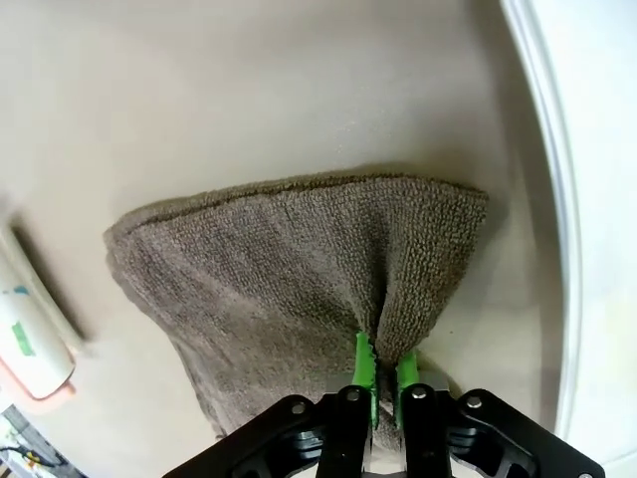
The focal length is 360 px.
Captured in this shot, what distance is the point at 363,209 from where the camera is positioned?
4.57 inches

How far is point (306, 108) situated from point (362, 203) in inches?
1.49

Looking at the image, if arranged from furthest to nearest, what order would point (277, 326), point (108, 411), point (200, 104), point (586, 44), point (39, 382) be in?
point (108, 411) > point (39, 382) > point (277, 326) > point (200, 104) > point (586, 44)

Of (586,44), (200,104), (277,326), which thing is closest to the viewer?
(586,44)

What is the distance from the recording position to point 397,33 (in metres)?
0.098

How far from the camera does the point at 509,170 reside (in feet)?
0.354

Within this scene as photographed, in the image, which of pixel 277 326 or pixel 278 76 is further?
pixel 277 326

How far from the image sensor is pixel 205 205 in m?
0.136

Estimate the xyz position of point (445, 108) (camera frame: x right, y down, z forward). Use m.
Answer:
(0.043, -0.046, 0.105)

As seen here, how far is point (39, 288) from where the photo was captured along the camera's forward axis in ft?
0.644

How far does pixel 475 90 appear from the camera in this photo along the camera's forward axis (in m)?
0.100

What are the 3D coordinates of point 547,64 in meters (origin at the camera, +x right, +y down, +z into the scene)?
(0.076, -0.060, 0.088)

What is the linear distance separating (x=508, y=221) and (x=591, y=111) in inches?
2.03

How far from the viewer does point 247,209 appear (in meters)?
0.129

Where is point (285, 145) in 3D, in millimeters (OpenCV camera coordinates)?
(-10, -37, 125)

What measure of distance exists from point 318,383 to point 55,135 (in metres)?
0.180

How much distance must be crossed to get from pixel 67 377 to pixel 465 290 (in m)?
0.235

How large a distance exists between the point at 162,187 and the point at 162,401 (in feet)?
0.550

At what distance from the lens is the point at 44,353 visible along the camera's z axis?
180 mm

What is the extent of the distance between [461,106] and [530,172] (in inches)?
1.30

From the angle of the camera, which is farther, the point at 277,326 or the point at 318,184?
the point at 277,326

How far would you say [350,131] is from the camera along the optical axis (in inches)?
4.61

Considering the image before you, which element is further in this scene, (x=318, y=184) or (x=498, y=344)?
(x=498, y=344)
